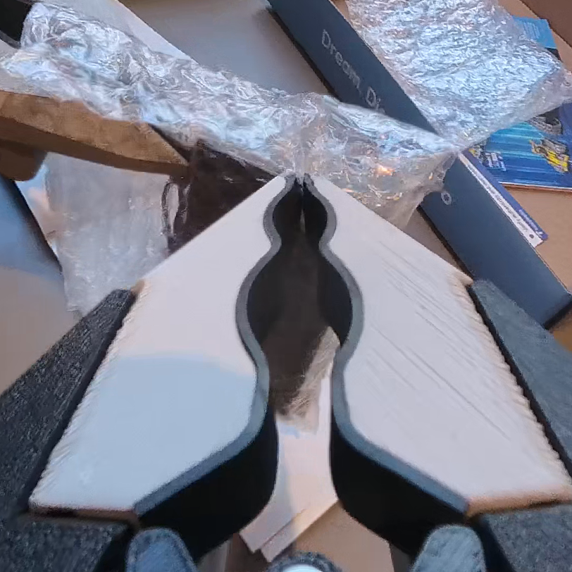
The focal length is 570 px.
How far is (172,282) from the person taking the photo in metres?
0.098

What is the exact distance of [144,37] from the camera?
1.219 ft

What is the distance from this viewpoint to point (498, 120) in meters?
0.359

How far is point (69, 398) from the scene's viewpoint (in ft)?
0.259

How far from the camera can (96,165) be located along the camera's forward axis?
0.563 feet

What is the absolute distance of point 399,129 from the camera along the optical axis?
153 mm

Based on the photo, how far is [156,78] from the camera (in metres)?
0.154

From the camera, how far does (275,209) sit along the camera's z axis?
11.8 centimetres
